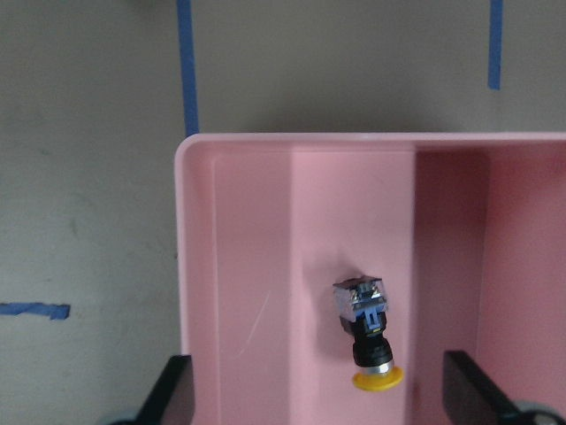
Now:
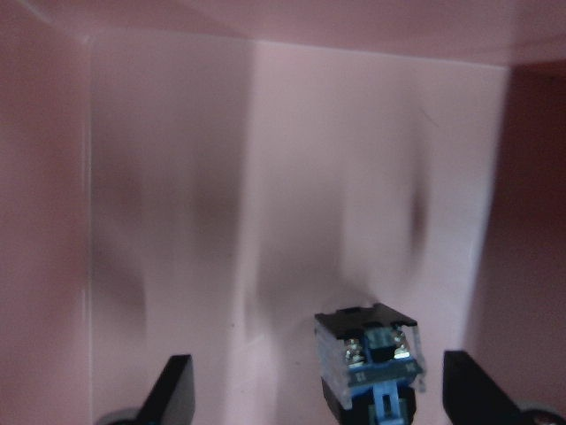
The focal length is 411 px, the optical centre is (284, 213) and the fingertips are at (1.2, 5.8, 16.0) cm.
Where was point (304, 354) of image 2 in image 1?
[329, 306]
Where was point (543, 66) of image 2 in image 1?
[430, 150]
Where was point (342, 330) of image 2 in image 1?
[347, 286]
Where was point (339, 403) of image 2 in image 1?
[349, 321]
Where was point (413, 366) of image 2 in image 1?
[382, 299]
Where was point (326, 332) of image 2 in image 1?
[340, 289]
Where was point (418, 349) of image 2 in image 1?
[384, 292]
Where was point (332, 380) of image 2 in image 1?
[345, 312]
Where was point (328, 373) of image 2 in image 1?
[342, 310]
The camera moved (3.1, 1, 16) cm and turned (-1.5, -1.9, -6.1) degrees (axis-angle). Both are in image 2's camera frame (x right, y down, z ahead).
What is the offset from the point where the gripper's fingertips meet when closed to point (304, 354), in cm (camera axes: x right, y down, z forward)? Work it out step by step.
In image 1: (329, 306)
Lens distortion: small
With the camera's turn undone = (329, 306) rotated by (1.5, 1.9, 6.1) degrees = (333, 300)
Disparity in y = 300 - 354 = -54 px
Pixels from centre = 300 - 213 = 87 px
Depth = (focal length · move down - pixels from centre · move ahead) / disparity = (411 · 1 - 87 · 16) / (-54) = (411 - 1392) / (-54) = -981 / (-54) = 18.2 cm
Right of the camera = (x - centre x) · depth / focal length = (304 - 284) · 18.2 / 411 = 0.9 cm
Down from the camera = (y - centre y) · depth / focal length = (354 - 213) · 18.2 / 411 = 6.2 cm
Offset = (right, down, depth) - fingertips = (0.9, 6.2, 18.2) - (1.2, 5.8, 16.0) = (-0.3, 0.4, 2.2) cm
Between the fingers? no
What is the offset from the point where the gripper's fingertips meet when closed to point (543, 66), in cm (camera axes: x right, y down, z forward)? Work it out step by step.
In image 1: (430, 150)
Lens distortion: small
With the camera's turn undone = (430, 150) rotated by (1.5, 1.9, 6.1) degrees = (453, 155)
Disparity in x = 453 - 543 = -90 px
Pixels from centre = 453 - 284 = 169 px
Depth = (focal length · move right - pixels from centre · move ahead) / disparity = (411 · 3.1 - 169 · 16) / (-90) = (1274.1 - 2704) / (-90) = -1429.9 / (-90) = 15.9 cm
Right of the camera = (x - centre x) · depth / focal length = (543 - 284) · 15.9 / 411 = 10.0 cm
Down from the camera = (y - centre y) · depth / focal length = (66 - 213) · 15.9 / 411 = -5.7 cm
Offset = (right, down, depth) - fingertips = (10.0, -5.7, 15.9) - (1.2, 5.8, 16.0) = (8.8, -11.5, -0.1) cm
Between the fingers? no
